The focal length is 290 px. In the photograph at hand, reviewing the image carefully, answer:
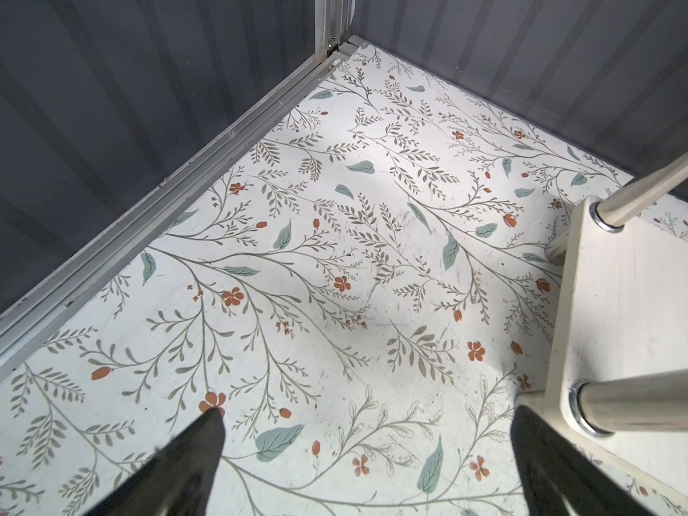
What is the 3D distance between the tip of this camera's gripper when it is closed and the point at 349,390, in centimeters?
13.5

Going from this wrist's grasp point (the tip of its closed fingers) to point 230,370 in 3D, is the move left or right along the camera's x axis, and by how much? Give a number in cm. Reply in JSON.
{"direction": "left", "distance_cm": 9.0}

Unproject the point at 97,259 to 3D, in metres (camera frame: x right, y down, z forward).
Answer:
(-0.214, 0.001, 0.273)

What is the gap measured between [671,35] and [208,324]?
0.544m

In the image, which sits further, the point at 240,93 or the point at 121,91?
the point at 240,93

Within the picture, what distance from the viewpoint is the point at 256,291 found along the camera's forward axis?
0.250 metres

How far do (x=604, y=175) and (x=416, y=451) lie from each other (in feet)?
1.321

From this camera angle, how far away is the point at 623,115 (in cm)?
36.0

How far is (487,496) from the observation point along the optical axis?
0.198 metres

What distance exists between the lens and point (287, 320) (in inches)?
9.52

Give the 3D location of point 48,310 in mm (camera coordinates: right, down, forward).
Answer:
(-235, 39, 254)

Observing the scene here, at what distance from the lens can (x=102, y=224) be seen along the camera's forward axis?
314mm

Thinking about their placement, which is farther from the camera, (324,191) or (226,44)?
(226,44)

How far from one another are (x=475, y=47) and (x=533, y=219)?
10.20 inches

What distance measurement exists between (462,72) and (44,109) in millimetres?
479

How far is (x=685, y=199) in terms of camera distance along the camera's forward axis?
0.378 m

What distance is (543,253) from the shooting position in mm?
293

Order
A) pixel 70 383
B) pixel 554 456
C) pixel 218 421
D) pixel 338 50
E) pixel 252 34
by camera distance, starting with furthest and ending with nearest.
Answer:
1. pixel 338 50
2. pixel 252 34
3. pixel 70 383
4. pixel 218 421
5. pixel 554 456

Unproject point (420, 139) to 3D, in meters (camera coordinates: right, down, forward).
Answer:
(0.096, -0.137, 0.351)

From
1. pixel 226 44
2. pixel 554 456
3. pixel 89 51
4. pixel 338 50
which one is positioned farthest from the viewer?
pixel 338 50

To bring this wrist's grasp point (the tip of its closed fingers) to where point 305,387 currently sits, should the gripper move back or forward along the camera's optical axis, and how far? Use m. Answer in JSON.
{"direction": "forward", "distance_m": 0.127}

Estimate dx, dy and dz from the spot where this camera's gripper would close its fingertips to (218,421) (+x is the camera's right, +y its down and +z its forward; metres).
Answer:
(-0.046, -0.002, 0.002)

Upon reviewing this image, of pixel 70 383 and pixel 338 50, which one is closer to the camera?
pixel 70 383

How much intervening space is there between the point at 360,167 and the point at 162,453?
0.289 m

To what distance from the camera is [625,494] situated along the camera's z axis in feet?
0.189

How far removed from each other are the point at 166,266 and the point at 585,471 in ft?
0.918

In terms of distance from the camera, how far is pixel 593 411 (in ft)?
0.516
